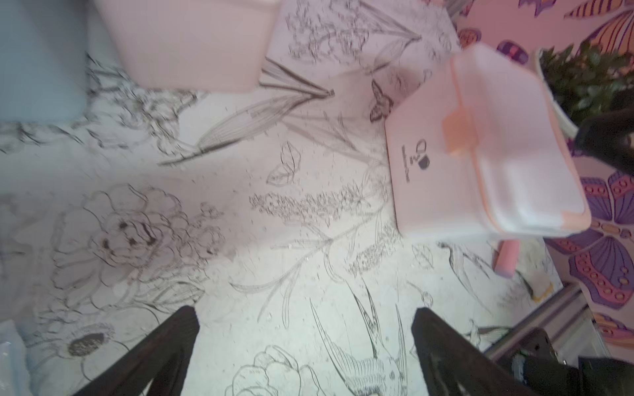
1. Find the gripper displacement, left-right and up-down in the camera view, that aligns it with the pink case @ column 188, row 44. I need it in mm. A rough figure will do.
Needs 112 mm to the left and 112 mm up to point at the pink case @ column 188, row 44.
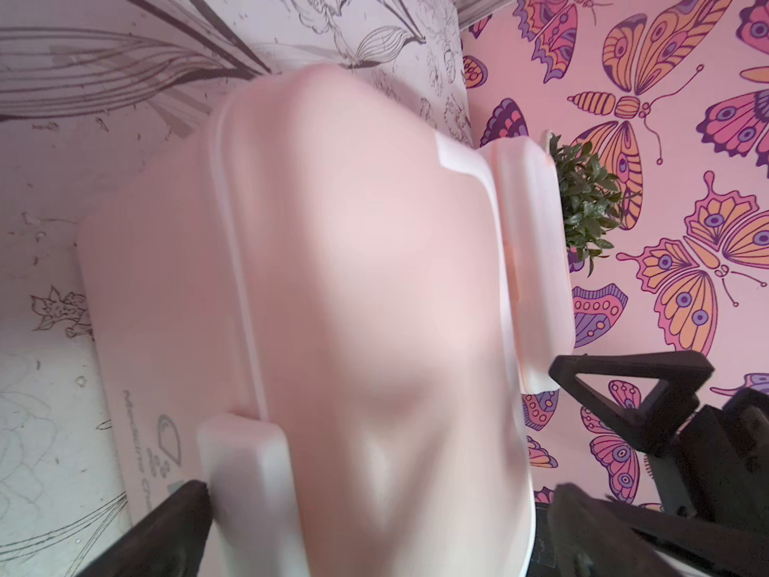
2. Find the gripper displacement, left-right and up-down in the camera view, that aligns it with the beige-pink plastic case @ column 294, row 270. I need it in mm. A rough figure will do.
Needs 20 mm to the left and 59 mm up to point at the beige-pink plastic case.
